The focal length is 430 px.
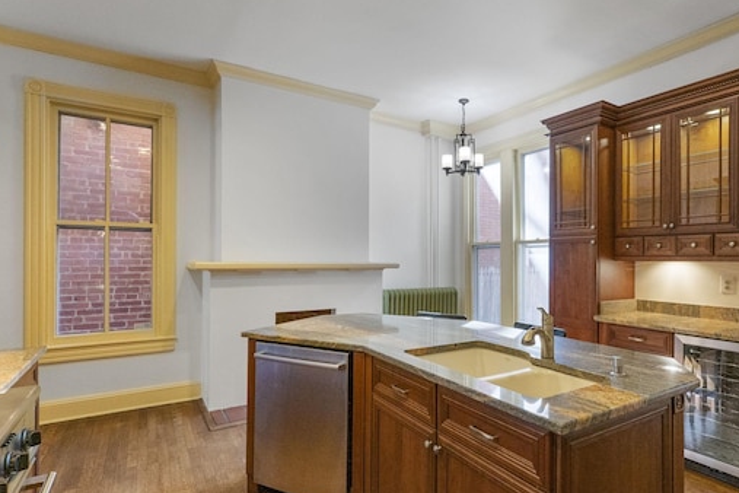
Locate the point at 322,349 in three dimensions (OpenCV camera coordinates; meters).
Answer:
(-0.23, 0.53, 2.23)

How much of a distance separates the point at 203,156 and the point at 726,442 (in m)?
4.64

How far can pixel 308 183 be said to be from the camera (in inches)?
172

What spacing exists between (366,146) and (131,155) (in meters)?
2.20

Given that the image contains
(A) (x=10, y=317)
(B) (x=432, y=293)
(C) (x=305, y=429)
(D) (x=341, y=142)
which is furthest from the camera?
(B) (x=432, y=293)

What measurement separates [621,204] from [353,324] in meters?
2.44

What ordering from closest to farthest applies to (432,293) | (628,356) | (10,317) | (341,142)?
(628,356) → (10,317) → (341,142) → (432,293)

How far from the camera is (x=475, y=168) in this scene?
4310 millimetres

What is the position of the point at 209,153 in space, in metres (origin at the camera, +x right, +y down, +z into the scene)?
(-1.52, -0.88, 4.31)

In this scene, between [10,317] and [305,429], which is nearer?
[305,429]

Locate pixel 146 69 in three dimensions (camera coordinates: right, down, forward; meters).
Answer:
(-1.93, -1.55, 4.00)

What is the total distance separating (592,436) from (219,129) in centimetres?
382

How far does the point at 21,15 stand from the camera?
11.0ft

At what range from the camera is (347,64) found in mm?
3903

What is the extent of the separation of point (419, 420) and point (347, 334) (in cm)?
80

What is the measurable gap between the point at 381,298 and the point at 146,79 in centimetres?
299

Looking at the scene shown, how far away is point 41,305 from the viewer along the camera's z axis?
3655mm

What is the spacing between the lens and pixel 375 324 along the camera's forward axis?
2.71 m

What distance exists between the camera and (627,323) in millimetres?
2978

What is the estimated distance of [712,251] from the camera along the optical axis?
2796mm

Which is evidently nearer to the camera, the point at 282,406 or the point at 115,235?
the point at 282,406

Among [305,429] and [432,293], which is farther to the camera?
[432,293]

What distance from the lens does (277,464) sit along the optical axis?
7.83 feet
